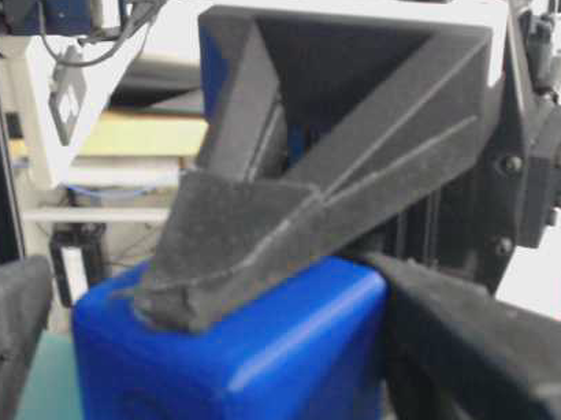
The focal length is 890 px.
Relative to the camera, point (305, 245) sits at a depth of 14 centimetres.
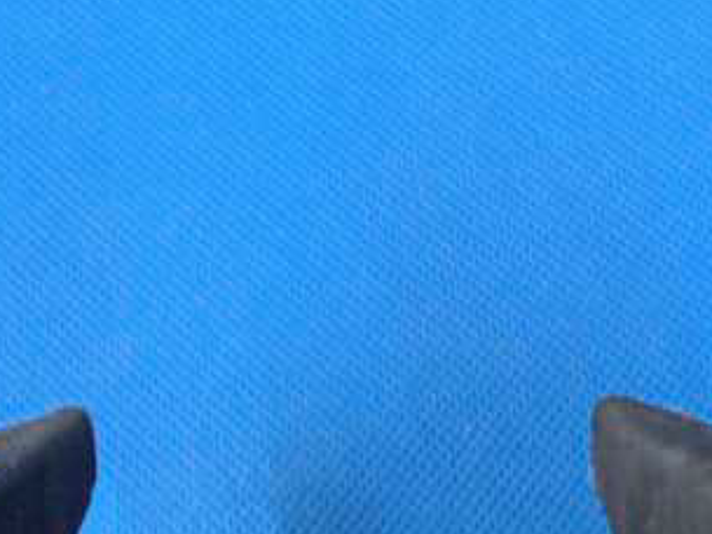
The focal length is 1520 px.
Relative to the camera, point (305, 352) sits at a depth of 19 centimetres.
